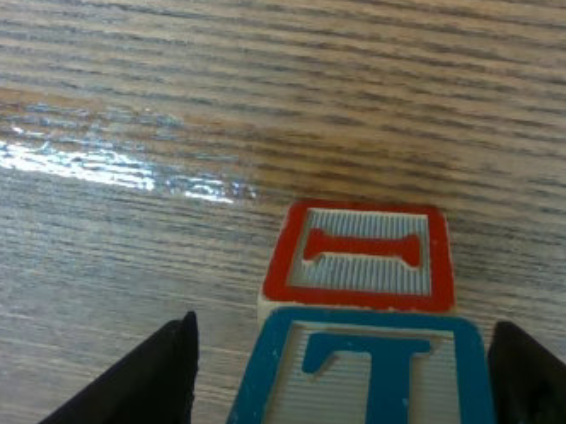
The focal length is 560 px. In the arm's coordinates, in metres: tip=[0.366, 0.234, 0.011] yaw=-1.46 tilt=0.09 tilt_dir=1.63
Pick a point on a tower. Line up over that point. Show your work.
Tower: pixel (358, 320)
Where the gripper would land: (352, 268)
Offset right in the picture ≈ 0.004 m
Offset up in the picture ≈ 0.018 m (as if seen from straight overhead; perspective puts the point's pixel below the landing spot)
Picture right, in the arm's axes = (cos(yaw), sin(yaw)) = (cos(-1.46), sin(-1.46)) = (0.111, -0.994)
Picture up, in the arm's axes = (-sin(yaw), cos(yaw)) = (0.994, 0.111)
Move = offset right × picture right + offset up × picture up = 0.004 × (0.111, -0.994) + 0.018 × (0.994, 0.111) = (0.018, -0.002) m
Goal = tip + move = (0.366, 0.234) + (0.018, -0.002) = (0.384, 0.232) m
Distance to move = √(0.018² + (-0.002)²) = 0.018 m
Already lined up (within 0.02 m)? 0.018 < 0.02, so yes
